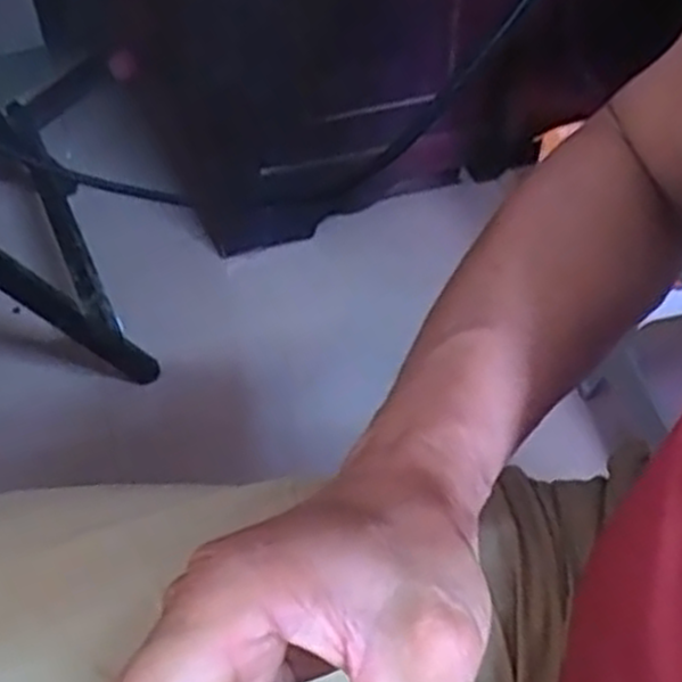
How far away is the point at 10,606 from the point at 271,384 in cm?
83.6

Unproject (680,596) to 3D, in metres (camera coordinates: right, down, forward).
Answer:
(0.096, 0.073, 0.251)

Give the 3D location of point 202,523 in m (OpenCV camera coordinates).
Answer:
(-0.059, 0.078, 0.370)

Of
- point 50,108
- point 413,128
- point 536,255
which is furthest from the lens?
point 50,108

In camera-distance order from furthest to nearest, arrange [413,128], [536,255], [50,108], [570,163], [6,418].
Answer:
[50,108]
[413,128]
[6,418]
[570,163]
[536,255]

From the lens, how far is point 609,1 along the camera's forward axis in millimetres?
1235

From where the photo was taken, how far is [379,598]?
216 millimetres

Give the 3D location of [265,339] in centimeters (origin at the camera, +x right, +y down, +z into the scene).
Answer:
(-10.2, 0.0, 118.7)

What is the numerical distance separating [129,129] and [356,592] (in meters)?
1.11

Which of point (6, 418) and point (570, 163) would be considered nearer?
point (570, 163)

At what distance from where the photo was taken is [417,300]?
1.25 meters

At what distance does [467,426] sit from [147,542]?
0.511ft

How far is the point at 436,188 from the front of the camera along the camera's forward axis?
127.9 centimetres

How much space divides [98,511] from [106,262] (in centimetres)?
80.8

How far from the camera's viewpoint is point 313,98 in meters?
1.06

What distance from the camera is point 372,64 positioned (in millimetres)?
1084

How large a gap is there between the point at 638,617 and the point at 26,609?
23.1 centimetres

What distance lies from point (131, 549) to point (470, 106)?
0.99 meters

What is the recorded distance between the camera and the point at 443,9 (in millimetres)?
1086

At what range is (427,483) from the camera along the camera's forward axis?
0.833ft

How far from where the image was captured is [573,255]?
0.35m

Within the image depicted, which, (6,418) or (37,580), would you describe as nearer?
(37,580)

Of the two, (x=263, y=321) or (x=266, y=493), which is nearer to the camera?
(x=266, y=493)
